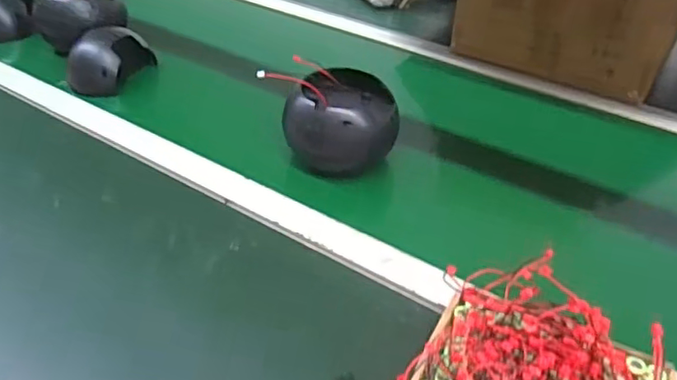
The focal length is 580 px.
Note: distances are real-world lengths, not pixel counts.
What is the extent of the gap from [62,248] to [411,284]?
339 millimetres

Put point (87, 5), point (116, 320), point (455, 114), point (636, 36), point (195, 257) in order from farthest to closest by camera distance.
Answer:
point (455, 114)
point (87, 5)
point (636, 36)
point (195, 257)
point (116, 320)

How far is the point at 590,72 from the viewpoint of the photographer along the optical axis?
823 mm

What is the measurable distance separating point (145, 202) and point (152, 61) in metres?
0.321

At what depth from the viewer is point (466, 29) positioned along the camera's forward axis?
34.82 inches

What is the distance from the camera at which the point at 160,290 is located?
524mm

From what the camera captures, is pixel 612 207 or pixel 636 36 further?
pixel 612 207

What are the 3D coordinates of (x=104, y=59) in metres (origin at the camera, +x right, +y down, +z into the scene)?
(-0.323, -0.180, 0.797)

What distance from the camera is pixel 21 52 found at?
0.958 m

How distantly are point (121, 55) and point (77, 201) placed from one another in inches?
11.12

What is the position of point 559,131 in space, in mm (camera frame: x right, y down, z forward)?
(353, -94, 923)

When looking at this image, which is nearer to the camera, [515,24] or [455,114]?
[515,24]

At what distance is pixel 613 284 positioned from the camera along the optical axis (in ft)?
2.680

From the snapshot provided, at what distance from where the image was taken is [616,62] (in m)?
0.798

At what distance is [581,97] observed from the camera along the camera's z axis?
2.844 feet

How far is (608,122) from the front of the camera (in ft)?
2.877

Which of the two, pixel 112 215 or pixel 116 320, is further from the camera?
pixel 112 215

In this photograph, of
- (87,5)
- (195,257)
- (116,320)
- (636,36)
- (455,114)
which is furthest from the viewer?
(455,114)

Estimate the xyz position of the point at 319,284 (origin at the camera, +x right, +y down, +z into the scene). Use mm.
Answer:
(-17, 89, 544)

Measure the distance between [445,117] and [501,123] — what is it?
0.316 ft

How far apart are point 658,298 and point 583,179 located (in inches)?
8.73

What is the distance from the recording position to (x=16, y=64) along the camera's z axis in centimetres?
96.5

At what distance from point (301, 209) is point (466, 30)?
437 mm
